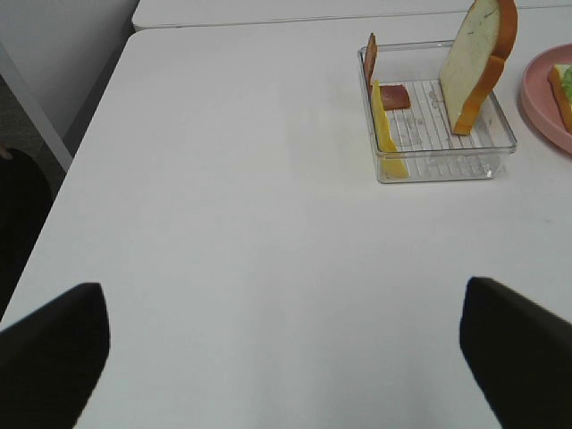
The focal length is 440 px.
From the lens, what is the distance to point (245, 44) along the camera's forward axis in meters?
0.652

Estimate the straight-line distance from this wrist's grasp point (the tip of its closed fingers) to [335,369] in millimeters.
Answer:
246

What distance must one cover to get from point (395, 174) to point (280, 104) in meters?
0.185

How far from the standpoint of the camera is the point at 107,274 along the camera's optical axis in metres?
0.409

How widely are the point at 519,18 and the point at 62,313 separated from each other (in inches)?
28.96

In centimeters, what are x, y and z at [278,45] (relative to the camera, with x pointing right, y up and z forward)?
(-0.9, 21.9, 64.7)

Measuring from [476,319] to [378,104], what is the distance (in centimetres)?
38.0

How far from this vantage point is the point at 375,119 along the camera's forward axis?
1.537 ft

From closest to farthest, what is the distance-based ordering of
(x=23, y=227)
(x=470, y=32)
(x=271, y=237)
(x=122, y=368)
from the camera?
(x=122, y=368), (x=271, y=237), (x=470, y=32), (x=23, y=227)

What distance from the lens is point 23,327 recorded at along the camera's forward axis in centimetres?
9.1

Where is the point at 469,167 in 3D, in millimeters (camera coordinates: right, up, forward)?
(188, 28, 450)

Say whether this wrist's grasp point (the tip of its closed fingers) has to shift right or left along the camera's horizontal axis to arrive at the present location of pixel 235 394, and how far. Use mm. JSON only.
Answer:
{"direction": "left", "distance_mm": 37}

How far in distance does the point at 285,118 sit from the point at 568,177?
312 millimetres

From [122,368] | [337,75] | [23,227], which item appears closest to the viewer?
[122,368]

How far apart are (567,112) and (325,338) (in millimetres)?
377

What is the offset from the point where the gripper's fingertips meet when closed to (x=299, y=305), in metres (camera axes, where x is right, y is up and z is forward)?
(0.013, -0.063, 0.257)

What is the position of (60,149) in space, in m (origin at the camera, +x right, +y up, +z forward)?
(-0.327, 0.066, 0.649)

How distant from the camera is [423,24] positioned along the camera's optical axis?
658 millimetres

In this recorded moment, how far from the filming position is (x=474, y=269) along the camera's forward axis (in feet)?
1.288

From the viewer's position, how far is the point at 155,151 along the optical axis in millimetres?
515

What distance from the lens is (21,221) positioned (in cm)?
77.4

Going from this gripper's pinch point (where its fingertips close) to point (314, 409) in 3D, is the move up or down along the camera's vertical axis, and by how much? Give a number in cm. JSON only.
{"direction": "down", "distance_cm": 12.4}

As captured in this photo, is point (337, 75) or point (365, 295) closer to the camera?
point (365, 295)

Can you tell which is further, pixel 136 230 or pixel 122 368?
pixel 136 230

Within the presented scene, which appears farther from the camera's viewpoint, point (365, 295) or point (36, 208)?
point (36, 208)

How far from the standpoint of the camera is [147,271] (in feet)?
1.344

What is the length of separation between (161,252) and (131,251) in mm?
29
